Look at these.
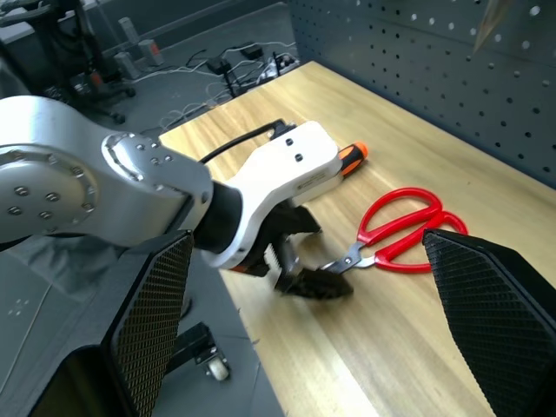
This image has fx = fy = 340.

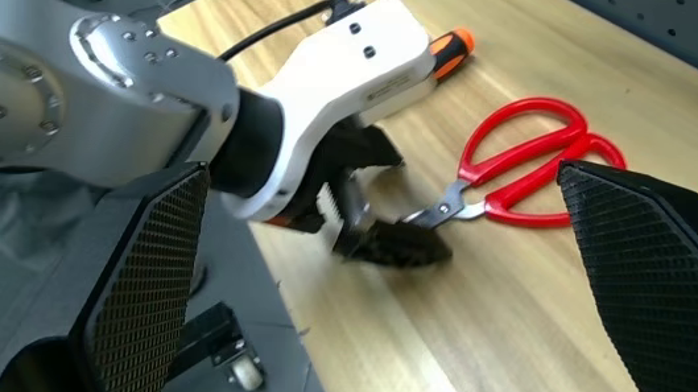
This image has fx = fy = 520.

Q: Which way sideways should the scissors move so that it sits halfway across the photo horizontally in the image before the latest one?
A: left
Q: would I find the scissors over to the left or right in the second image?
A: right
